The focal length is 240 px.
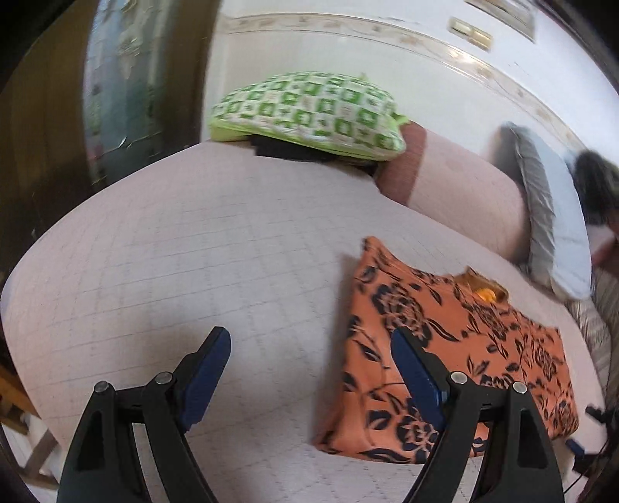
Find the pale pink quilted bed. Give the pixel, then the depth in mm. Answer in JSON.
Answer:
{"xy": [217, 248], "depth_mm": 290}

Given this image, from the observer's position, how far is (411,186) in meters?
0.507

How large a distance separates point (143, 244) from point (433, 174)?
0.594 m

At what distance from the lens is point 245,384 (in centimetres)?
17.6

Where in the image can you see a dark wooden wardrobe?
[50,128]

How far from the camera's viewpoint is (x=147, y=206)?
32.7 centimetres

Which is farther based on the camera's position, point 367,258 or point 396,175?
point 396,175

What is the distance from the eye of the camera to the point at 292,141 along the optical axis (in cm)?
49.2

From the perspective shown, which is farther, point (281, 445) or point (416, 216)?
point (416, 216)

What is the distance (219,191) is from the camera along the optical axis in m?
0.399

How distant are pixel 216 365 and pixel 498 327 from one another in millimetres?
357

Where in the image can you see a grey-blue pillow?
[553,236]

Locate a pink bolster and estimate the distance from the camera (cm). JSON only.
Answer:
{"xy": [460, 190], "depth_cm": 47.3}

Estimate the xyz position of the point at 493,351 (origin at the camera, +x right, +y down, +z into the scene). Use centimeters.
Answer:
(22.8, 10.7, 21.4)

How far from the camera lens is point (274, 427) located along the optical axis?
15.4cm

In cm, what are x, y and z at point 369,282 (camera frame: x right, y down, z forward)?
(6.5, 1.9, 25.3)

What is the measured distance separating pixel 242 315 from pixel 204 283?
61 mm

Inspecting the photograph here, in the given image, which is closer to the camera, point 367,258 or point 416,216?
point 367,258

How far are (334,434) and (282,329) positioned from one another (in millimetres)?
114

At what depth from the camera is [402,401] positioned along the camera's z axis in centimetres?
16.3

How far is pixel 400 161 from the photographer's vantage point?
1.600 ft
